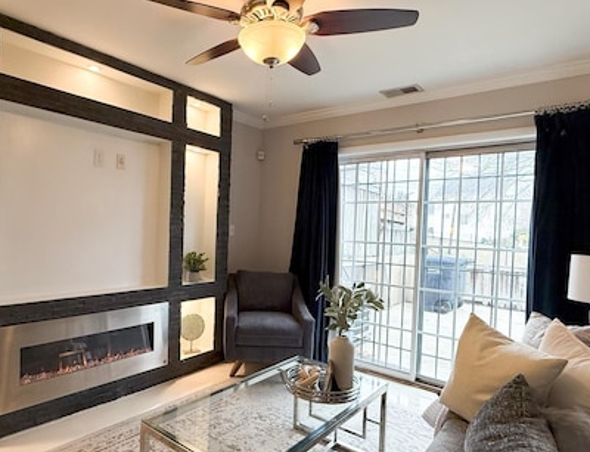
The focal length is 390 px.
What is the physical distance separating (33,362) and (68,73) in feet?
6.92

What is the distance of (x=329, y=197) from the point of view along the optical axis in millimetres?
3989

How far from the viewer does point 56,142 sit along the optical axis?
266 centimetres

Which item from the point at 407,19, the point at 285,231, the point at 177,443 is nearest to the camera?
the point at 177,443

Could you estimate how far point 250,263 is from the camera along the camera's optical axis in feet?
14.7

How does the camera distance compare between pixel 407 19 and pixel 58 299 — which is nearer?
pixel 407 19

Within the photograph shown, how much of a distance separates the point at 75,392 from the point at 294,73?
2.93 m

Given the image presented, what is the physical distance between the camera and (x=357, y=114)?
3953 mm

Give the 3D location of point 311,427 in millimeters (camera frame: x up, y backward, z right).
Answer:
(-960, -1822, 71)

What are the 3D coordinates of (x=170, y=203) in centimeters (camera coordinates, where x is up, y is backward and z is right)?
(20, -332, -112)

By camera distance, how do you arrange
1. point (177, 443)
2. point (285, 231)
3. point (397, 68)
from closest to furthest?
point (177, 443), point (397, 68), point (285, 231)

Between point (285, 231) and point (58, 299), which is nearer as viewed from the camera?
point (58, 299)

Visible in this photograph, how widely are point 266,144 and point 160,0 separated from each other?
9.54ft

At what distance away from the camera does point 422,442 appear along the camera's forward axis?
8.39 ft

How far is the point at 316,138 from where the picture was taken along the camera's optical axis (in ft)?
13.6

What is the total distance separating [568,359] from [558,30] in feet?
6.42

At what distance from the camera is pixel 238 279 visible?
3.95 m

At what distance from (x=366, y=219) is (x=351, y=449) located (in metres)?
2.25

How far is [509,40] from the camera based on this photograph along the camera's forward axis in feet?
8.72

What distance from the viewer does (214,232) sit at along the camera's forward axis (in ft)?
12.5

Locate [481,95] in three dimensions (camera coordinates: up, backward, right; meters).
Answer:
(1.07, -3.37, 1.51)

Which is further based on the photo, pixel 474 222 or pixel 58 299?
pixel 474 222

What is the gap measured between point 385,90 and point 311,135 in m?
0.94
